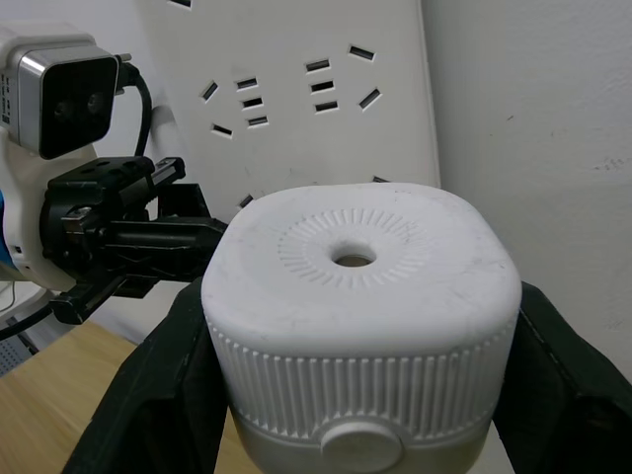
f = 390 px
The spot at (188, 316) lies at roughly 72 mm from the camera.
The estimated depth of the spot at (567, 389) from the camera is 58 mm.
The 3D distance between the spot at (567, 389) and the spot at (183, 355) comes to 60 mm.
